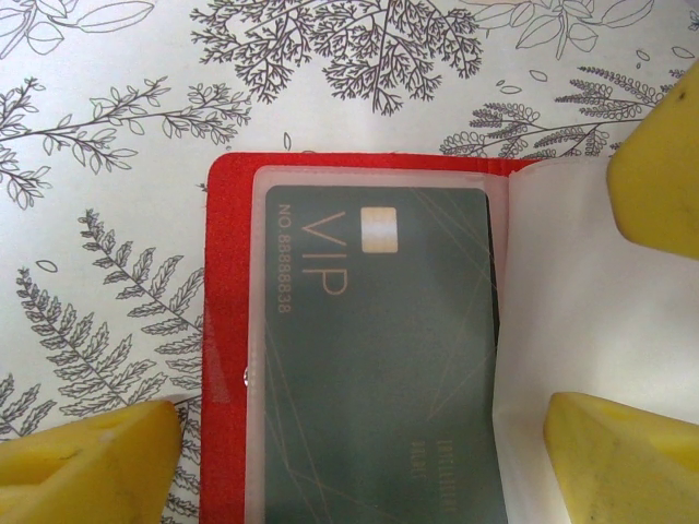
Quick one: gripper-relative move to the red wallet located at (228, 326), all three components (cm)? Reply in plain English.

Expressed in the hand's own frame, the displacement to the red wallet located at (228, 326) is 3.0cm to the left, 1.7cm up and 1.0cm forward.

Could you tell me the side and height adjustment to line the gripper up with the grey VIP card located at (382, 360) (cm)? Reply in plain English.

The lateral and vertical move bringing the gripper in line with the grey VIP card located at (382, 360) is 0.5cm to the right and 1.1cm up.

